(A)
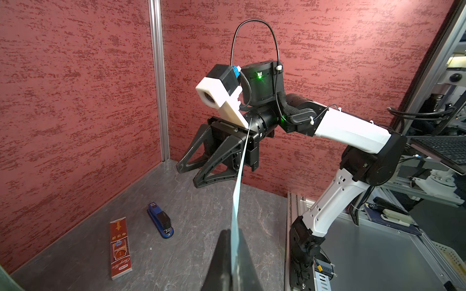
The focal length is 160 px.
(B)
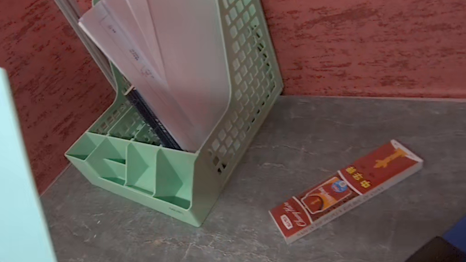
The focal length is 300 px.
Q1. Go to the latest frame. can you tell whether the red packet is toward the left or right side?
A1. right

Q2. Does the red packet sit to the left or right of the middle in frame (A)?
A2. left

